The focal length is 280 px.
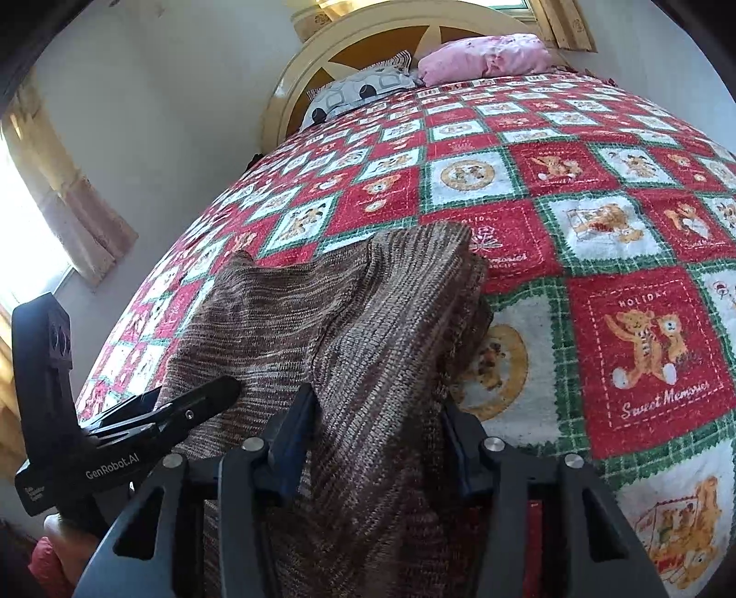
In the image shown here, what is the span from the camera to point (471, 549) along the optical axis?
0.07 metres

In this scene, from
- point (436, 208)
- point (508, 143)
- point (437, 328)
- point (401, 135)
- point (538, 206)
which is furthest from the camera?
point (401, 135)

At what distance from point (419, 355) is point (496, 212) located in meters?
0.15

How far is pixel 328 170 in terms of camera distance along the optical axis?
0.41 metres

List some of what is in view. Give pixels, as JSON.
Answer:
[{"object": "garment", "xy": [321, 321]}]

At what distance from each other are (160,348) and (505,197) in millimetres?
398

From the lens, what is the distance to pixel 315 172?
1.428ft

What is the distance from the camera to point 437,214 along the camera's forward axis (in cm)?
20.6

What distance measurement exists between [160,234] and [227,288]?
1685mm

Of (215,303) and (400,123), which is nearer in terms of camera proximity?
(215,303)

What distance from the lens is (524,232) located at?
156 millimetres

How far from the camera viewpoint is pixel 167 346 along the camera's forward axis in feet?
0.89

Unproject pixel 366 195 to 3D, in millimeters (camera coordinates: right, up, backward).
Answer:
(-5, 123, -272)

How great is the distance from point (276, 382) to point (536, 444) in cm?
11.4

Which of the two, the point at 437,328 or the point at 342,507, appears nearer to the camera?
the point at 342,507

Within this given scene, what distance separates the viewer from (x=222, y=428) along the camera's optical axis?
0.410ft

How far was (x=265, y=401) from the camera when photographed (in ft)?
0.41

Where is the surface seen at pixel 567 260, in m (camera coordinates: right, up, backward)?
(0.110, 0.031, -0.128)
